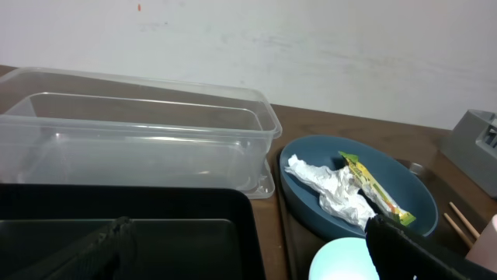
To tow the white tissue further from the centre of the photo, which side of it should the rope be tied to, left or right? Right.
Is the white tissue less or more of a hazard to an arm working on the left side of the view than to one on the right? Less.
